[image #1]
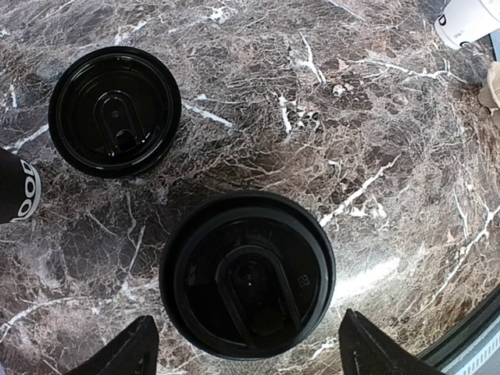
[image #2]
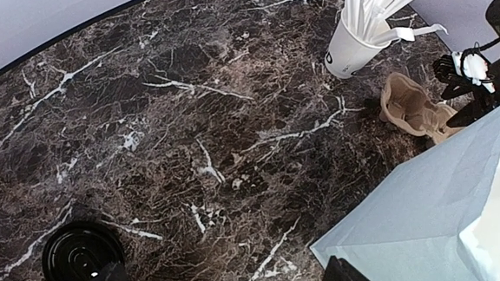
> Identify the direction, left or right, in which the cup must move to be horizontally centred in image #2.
Left
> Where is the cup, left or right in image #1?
Left
